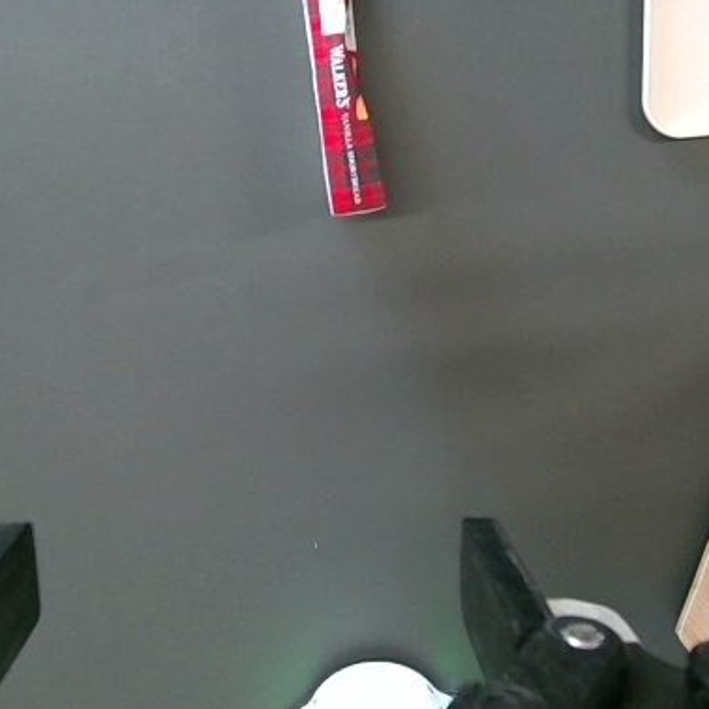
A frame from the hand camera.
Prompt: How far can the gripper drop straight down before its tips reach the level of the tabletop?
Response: About 49.9 centimetres.

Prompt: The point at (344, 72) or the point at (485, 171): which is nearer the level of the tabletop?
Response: The point at (485, 171).

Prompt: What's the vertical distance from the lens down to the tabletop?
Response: About 64.4 centimetres.

